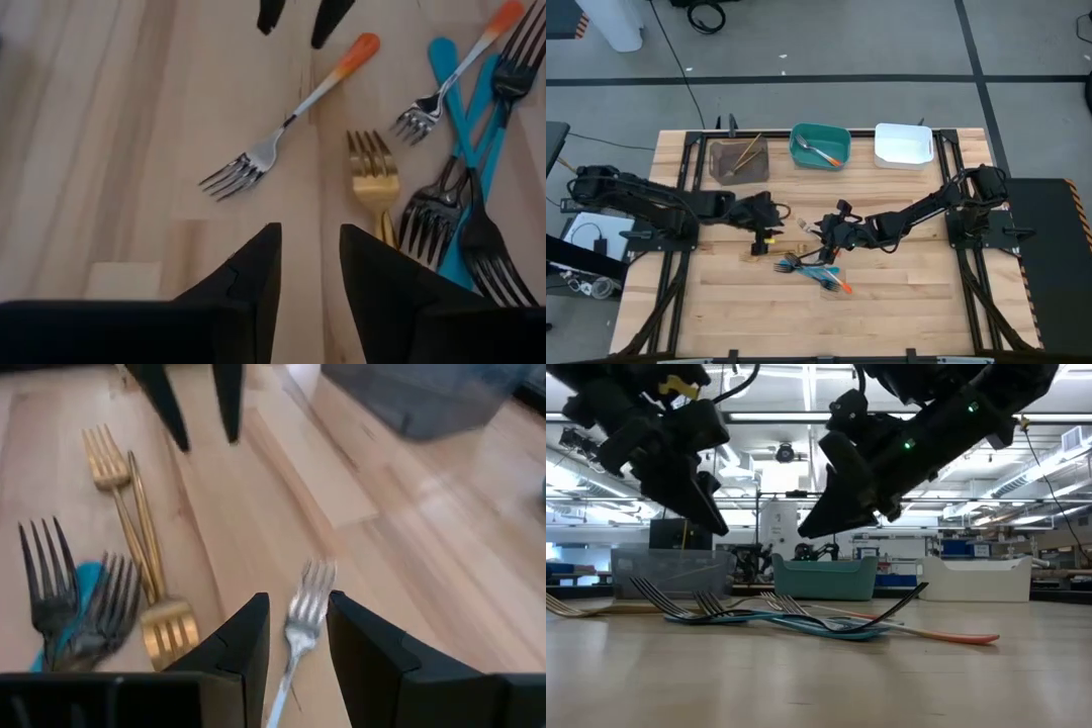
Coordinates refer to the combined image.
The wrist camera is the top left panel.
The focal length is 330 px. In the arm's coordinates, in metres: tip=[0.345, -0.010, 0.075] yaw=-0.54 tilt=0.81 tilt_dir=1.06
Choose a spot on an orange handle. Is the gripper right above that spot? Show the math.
Orange handle: at (293, 119)
Spot straight below the gripper: (309, 285)
Gap right in the picture ≈ -0.007 m
Gap up in the picture ≈ 0.107 m
Picture right, in the arm's axes = (cos(yaw), sin(yaw)) = (cos(-0.54), sin(-0.54)) = (0.858, -0.514)
Picture up, in the arm's axes = (-sin(yaw), cos(yaw)) = (0.514, 0.858)
Move = gap right × picture right + gap up × picture up = -0.007 × (0.858, -0.514) + 0.107 × (0.514, 0.858) = (0.049, 0.095) m
Goal = tip + move = (0.345, -0.010) + (0.049, 0.095) = (0.394, 0.085) m
Distance to move = √(0.049² + 0.095²) = 0.107 m
Lined up (within 0.02 m)? 0.107 ≥ 0.02, so no
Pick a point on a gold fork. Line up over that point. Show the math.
Gold fork: at (373, 181)
Spot straight below the gripper: (309, 285)
Gap right in the picture ≈ 0.038 m
Gap up in the picture ≈ 0.053 m
Picture right, in the arm's axes = (cos(yaw), sin(yaw)) = (cos(-0.54), sin(-0.54)) = (0.858, -0.514)
Picture up, in the arm's axes = (-sin(yaw), cos(yaw)) = (0.514, 0.858)
Move = gap right × picture right + gap up × picture up = 0.038 × (0.858, -0.514) + 0.053 × (0.514, 0.858) = (0.060, 0.026) m
Goal = tip + move = (0.345, -0.010) + (0.060, 0.026) = (0.405, 0.016) m
Distance to move = √(0.060² + 0.026²) = 0.065 m
Already lined up (within 0.02 m)? 0.065 ≥ 0.02, so no
